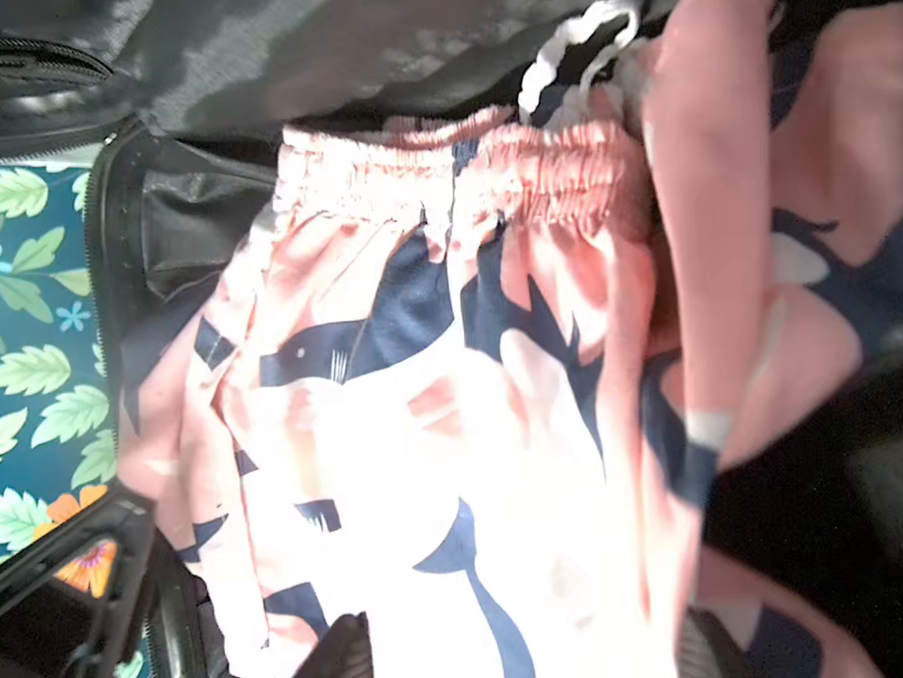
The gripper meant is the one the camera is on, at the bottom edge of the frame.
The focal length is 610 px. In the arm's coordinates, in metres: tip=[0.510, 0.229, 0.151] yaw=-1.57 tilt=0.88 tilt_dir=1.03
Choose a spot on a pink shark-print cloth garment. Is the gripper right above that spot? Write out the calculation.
Pink shark-print cloth garment: at (456, 392)
Going straight down, the gripper lands at: (616, 578)
Error right in the picture: about -0.076 m
Error up in the picture: about 0.018 m
Picture right, in the arm's axes = (cos(yaw), sin(yaw)) = (cos(-1.57), sin(-1.57)) = (0.001, -1.000)
Picture up, in the arm's axes = (-sin(yaw), cos(yaw)) = (1.000, 0.001)
Move = error right * picture right + error up * picture up = -0.076 * (0.001, -1.000) + 0.018 * (1.000, 0.001) = (0.018, 0.076) m
Goal = tip + move = (0.510, 0.229) + (0.018, 0.076) = (0.528, 0.305) m
Distance to move = sqrt(0.018^2 + 0.076^2) = 0.078 m
Lined up (within 0.02 m)? 0.078 >= 0.02, so no
